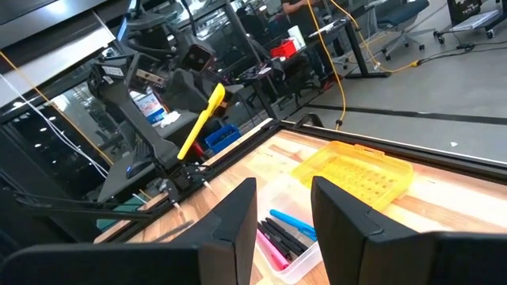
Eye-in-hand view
[request] If y coordinates were measured upward from the bottom edge of the photo, which of the yellow marker at (215,99) or the black pen at (280,248) would have the smaller y?
[reply] The black pen
[request] Turn the picture a full 360 degrees. Is the yellow marker at (215,99) now to the right or left of the blue pen at (305,229)?
[reply] Left
[request] If a push sent the blue pen at (305,229) sliding toward the yellow marker at (215,99), which direction would it head from the camera's viewpoint, right or left?
[reply] Left
